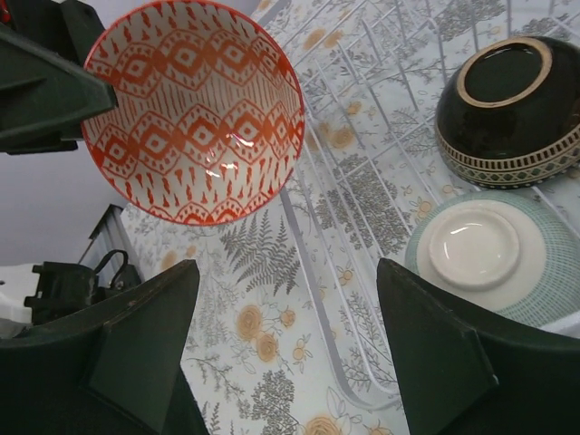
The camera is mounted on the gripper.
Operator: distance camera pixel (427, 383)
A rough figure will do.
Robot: 10cm
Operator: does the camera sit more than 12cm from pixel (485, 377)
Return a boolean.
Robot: false
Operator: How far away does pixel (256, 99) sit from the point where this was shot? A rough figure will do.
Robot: 22cm
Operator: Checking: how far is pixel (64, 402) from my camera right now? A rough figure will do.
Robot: 6cm
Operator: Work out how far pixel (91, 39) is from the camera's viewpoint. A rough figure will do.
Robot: 25cm
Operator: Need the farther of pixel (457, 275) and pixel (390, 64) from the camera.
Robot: pixel (390, 64)
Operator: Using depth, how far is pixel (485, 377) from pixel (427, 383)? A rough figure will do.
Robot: 3cm
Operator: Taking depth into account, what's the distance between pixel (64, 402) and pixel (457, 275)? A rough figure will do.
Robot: 20cm
